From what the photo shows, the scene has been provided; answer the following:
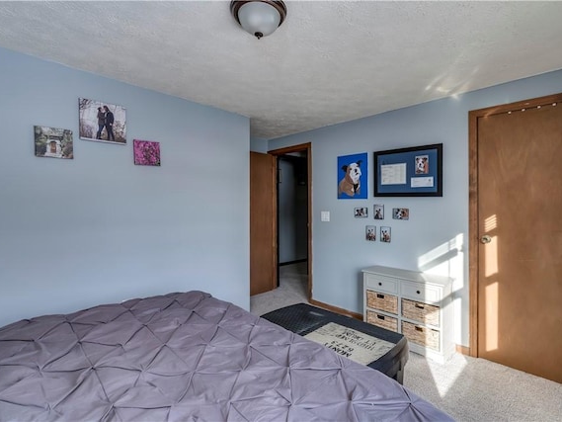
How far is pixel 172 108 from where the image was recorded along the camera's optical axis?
8.74ft

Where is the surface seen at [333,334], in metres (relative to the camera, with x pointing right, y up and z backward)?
(0.35, -0.82, -1.89)

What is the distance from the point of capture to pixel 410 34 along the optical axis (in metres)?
1.63

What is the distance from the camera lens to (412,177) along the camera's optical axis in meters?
2.86

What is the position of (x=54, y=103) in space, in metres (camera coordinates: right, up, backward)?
(-1.59, 0.76, -2.05)

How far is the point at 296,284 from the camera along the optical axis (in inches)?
191

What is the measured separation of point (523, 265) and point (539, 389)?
35.3 inches

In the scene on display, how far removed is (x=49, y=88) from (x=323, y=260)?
3.18 m

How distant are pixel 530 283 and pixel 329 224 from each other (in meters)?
2.06

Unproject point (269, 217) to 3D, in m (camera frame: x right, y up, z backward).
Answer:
(-0.18, -0.11, -4.49)

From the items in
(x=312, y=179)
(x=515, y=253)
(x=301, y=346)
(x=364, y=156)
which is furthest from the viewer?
(x=312, y=179)

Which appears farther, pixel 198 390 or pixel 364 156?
pixel 364 156

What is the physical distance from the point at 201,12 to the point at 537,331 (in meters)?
3.20

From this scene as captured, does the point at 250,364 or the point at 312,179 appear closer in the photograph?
the point at 250,364

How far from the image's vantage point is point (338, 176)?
357 centimetres

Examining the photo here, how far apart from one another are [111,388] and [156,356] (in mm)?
227

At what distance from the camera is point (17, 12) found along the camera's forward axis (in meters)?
1.53

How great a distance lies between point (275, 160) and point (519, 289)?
337 cm

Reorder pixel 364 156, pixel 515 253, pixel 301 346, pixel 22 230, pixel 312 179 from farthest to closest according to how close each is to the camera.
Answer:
pixel 312 179 → pixel 364 156 → pixel 515 253 → pixel 22 230 → pixel 301 346

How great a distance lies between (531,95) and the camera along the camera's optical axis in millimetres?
2173

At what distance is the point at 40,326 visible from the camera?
1.53 m

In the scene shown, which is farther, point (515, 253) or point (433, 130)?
point (433, 130)

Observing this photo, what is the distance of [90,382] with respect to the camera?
1.04 meters
